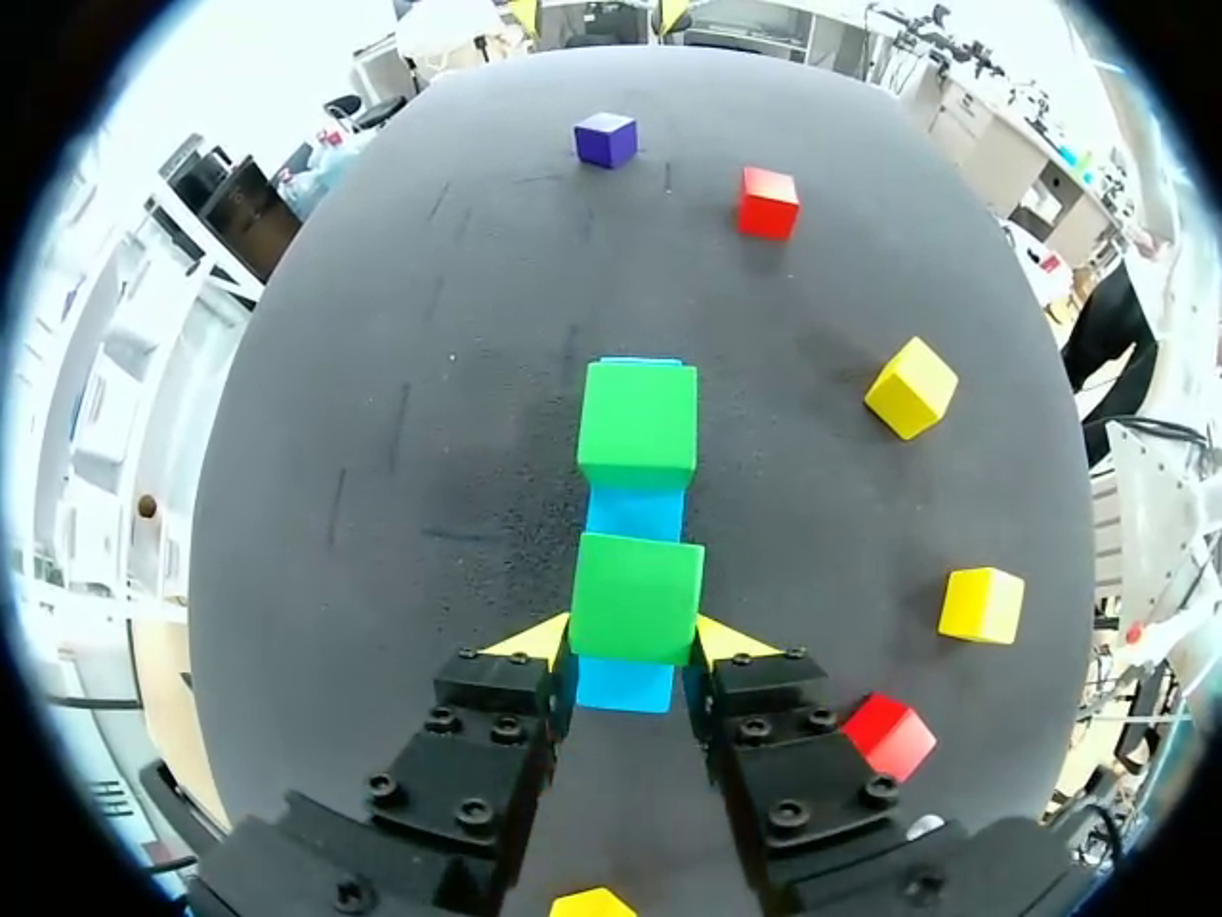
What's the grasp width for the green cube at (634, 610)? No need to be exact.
Close to 3 centimetres.
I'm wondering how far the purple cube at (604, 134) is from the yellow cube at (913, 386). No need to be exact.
Roughly 23 centimetres.
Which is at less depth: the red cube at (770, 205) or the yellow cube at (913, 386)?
It looks like the yellow cube is nearer.
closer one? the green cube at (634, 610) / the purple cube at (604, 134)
The green cube is closer.
